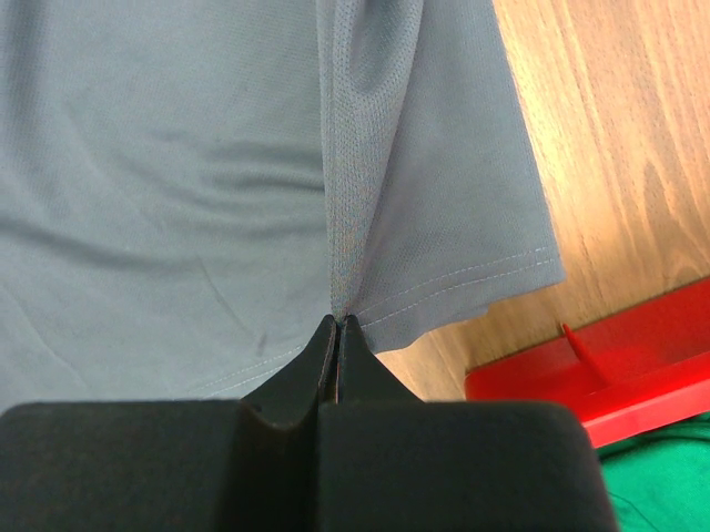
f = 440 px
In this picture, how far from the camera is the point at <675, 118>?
About 184 mm
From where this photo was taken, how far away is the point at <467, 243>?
About 203 mm
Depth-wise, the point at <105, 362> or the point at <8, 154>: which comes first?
The point at <8, 154>
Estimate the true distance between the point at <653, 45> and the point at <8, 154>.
About 289 mm
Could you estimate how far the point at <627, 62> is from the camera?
About 177 mm
